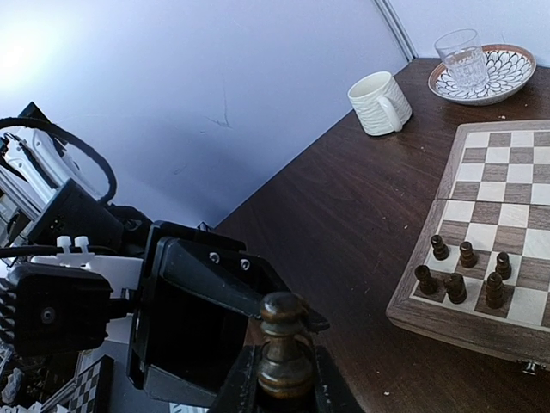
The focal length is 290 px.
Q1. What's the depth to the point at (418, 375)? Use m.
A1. 0.206 meters

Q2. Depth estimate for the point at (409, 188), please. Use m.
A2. 0.372 meters

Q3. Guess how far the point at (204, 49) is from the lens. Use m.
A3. 0.562 meters

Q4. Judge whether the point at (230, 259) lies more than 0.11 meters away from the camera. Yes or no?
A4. yes

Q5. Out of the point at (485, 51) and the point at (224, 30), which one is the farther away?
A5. the point at (224, 30)

